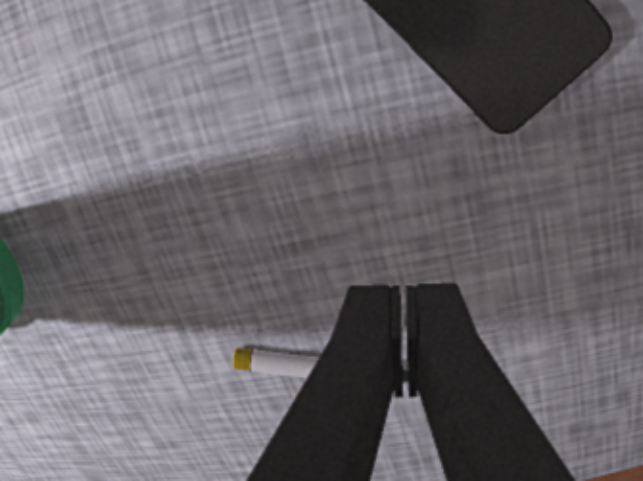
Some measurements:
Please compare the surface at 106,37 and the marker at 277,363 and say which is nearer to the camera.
surface at 106,37
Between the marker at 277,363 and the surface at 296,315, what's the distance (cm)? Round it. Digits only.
3
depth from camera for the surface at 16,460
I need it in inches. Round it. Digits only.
18
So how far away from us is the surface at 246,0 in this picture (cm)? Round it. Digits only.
27
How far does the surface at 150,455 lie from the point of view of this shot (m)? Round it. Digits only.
0.43
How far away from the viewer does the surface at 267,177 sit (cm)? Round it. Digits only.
31
